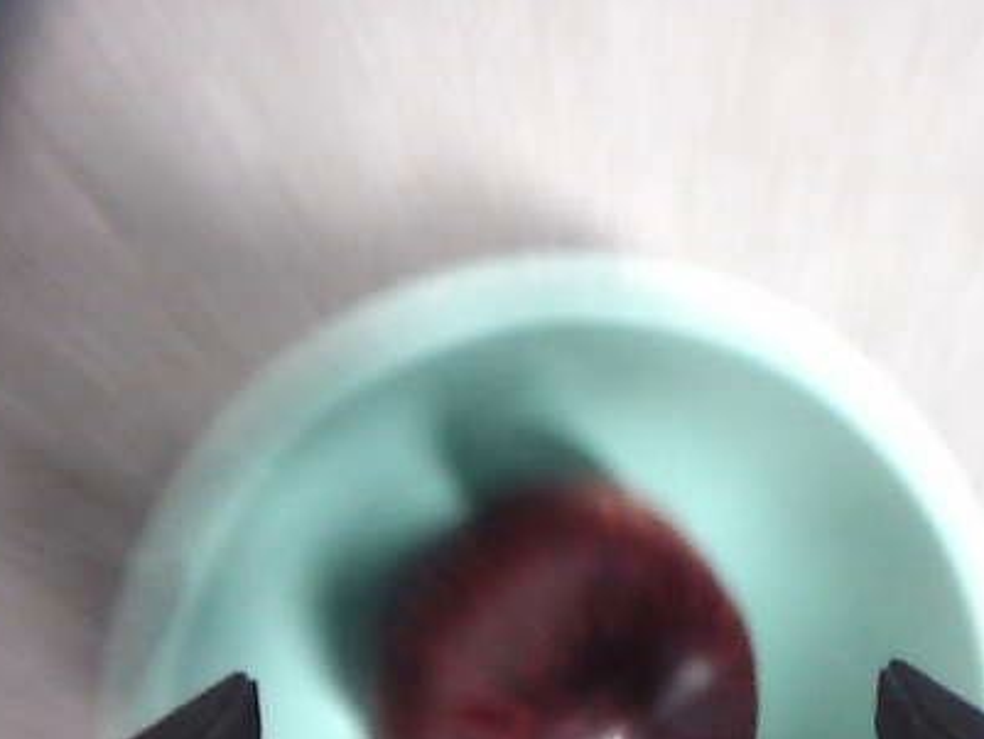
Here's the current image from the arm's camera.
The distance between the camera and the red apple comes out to 0.141 metres.
